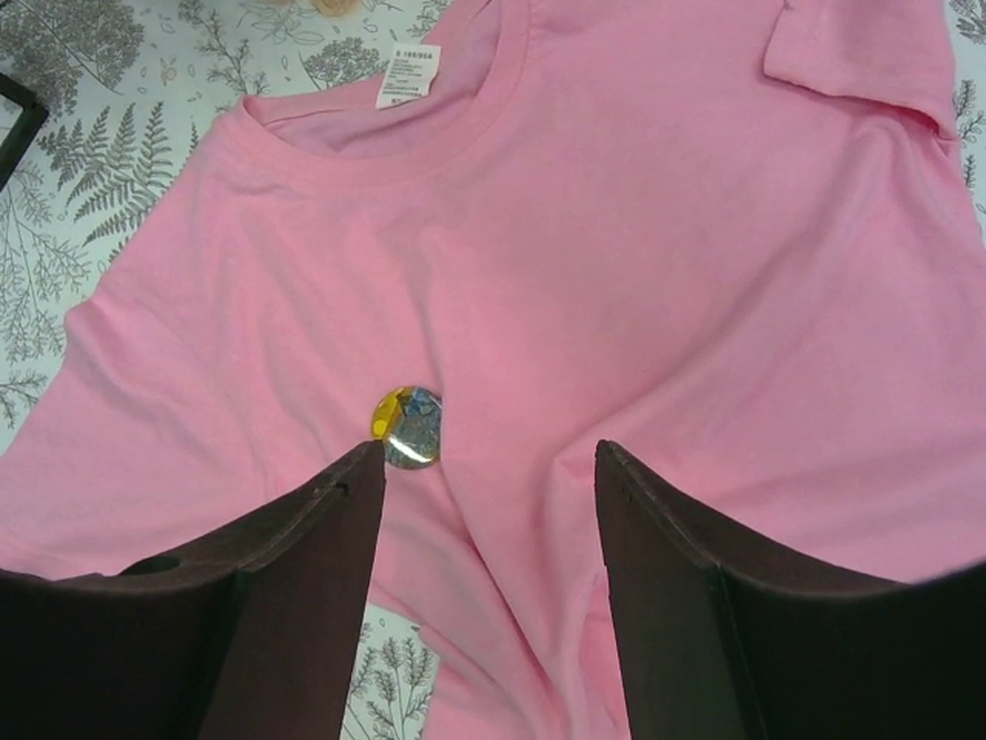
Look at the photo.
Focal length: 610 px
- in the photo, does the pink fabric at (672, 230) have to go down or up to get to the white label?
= up
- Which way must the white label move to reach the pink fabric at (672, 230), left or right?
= right
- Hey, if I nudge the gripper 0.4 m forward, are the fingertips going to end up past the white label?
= yes
